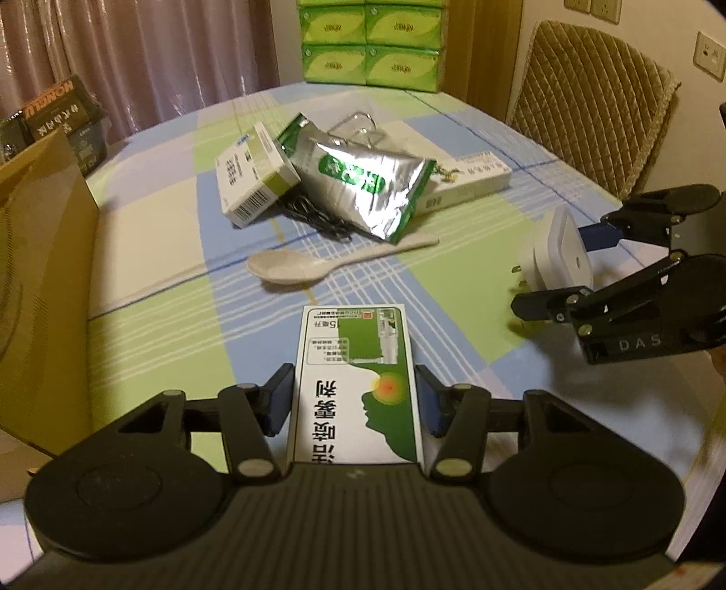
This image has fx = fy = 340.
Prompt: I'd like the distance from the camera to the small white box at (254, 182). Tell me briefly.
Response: Its depth is about 0.274 meters.

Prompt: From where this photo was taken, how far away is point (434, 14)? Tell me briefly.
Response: The camera is 0.405 meters from point (434, 14).

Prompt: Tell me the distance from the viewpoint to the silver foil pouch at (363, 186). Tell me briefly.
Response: I'd say 0.272 meters.

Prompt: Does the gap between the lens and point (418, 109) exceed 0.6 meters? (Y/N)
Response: N.

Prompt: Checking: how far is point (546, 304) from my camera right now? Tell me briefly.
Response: The depth is 0.169 meters.

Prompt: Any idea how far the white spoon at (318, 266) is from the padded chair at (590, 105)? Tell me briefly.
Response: Just about 0.799 meters.

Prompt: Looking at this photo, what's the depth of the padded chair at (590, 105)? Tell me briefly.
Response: Estimated at 0.580 meters.

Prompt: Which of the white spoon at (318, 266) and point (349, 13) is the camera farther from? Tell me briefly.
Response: The more distant is point (349, 13).

